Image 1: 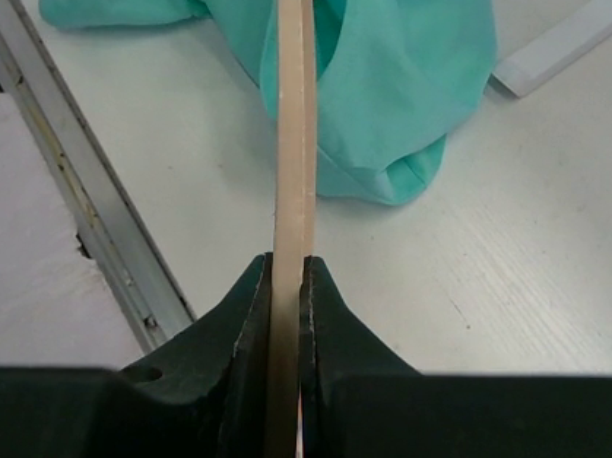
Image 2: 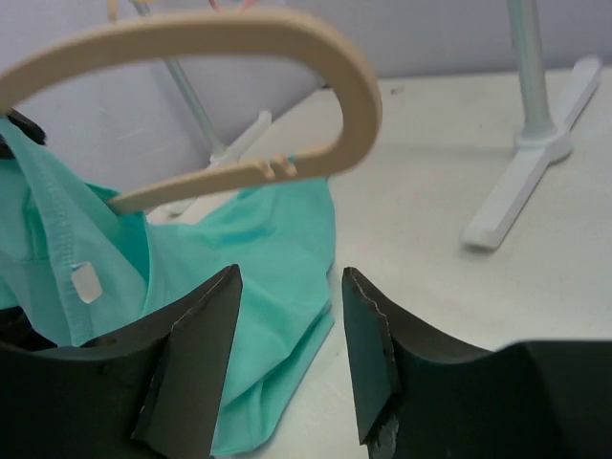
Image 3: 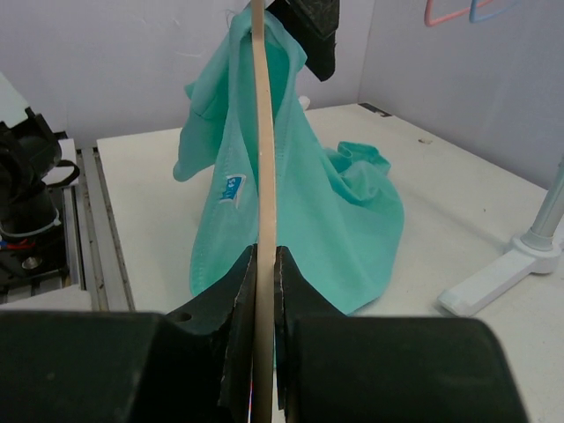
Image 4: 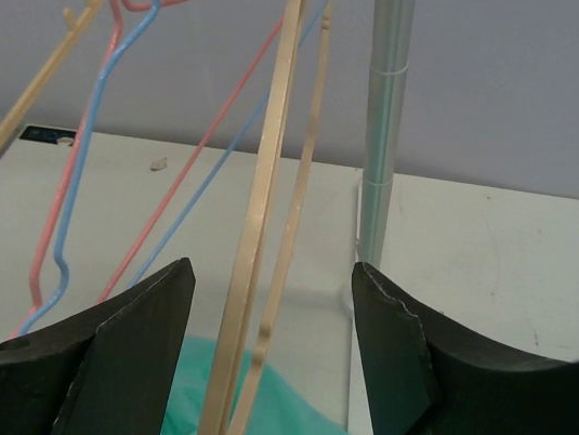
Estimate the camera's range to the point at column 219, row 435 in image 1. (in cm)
7.3cm, roughly.
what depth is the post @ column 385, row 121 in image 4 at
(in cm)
Depth: 26.8cm.
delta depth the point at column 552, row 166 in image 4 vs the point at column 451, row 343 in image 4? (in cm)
Looks like 51.0cm.
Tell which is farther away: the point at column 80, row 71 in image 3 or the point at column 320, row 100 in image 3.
I think the point at column 320, row 100 in image 3.
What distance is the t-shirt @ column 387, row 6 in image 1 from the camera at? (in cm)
Close to 38.9cm.
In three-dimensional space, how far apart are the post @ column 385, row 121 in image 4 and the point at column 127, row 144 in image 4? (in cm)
Estimated: 55.1cm.
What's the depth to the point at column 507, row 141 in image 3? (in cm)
Depth: 68.0cm.
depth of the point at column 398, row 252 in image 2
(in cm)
39.5cm or so.
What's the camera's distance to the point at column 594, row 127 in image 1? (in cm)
About 45.7cm from the camera.
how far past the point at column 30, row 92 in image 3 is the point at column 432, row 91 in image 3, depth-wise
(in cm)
Just about 16.1cm.
